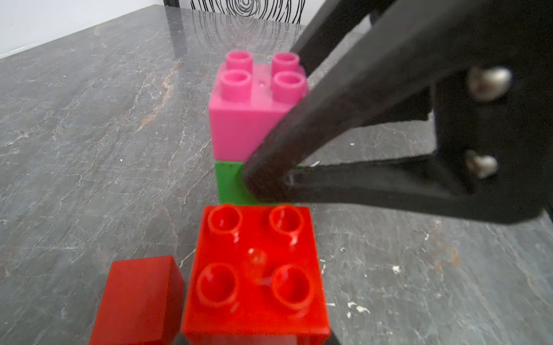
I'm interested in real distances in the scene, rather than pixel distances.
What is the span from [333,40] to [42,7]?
1.862ft

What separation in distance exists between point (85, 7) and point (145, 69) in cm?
26.4

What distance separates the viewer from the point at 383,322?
0.14m

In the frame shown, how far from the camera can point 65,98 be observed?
0.28 meters

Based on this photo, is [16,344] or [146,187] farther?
[146,187]

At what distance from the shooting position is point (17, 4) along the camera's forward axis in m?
0.35

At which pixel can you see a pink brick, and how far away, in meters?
(248, 114), 0.070 meters

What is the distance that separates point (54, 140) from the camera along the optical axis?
225 mm

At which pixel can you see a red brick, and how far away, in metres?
(256, 271), 0.058 metres

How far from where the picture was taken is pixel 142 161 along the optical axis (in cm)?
21.5

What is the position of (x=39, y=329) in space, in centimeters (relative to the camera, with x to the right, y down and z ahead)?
(-13.3, 8.3, 11.9)

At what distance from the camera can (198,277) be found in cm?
5.3

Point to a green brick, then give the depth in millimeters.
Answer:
(229,183), 86 millimeters

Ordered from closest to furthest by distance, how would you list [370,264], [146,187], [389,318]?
[389,318], [370,264], [146,187]

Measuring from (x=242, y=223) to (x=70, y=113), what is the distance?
31.2 cm

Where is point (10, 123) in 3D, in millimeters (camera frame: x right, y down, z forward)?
(-295, -51, 237)

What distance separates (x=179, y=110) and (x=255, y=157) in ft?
0.79

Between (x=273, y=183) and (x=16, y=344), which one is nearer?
(x=273, y=183)

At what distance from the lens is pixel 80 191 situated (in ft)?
0.61

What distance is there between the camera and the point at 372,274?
0.16 m
